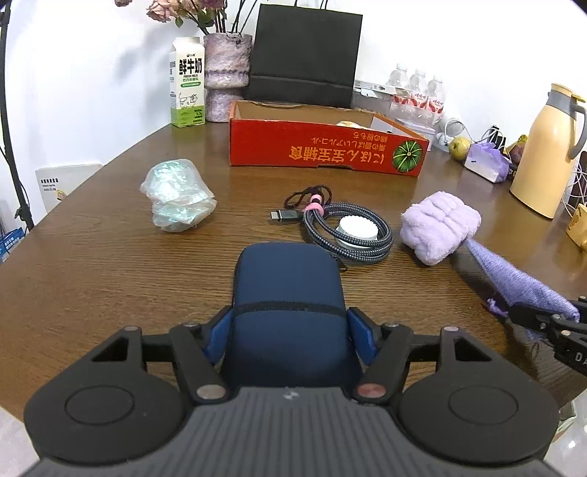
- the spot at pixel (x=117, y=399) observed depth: 5 cm
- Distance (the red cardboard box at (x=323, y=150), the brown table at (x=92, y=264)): 34 cm
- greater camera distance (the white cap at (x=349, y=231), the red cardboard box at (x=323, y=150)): the red cardboard box
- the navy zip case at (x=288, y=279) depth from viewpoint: 15 cm
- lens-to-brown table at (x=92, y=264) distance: 19 cm
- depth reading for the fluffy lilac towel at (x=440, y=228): 23 cm
